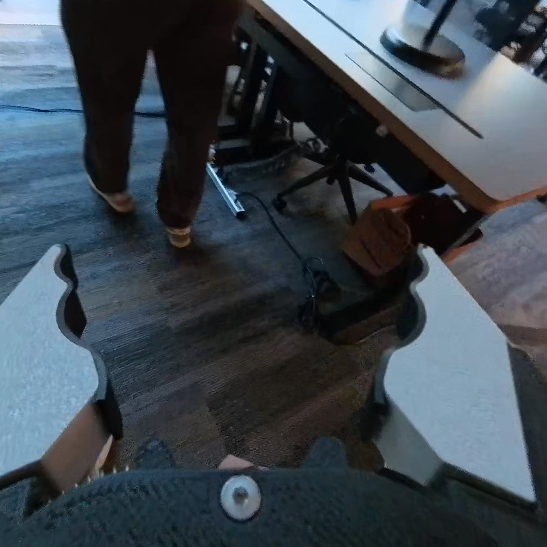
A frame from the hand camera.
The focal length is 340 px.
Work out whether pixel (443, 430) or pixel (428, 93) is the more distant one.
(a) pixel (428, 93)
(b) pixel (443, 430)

(a)

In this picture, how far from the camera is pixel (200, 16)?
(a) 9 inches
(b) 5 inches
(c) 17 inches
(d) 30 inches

(d)

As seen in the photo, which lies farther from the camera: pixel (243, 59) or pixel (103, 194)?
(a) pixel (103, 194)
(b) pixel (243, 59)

(b)

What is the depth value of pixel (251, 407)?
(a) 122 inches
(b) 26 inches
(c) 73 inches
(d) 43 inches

(d)

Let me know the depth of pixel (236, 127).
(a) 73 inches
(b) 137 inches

(a)

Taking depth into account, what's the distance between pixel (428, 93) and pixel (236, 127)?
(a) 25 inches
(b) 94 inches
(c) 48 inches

(c)

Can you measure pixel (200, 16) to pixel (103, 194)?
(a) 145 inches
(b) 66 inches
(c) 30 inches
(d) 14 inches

(c)

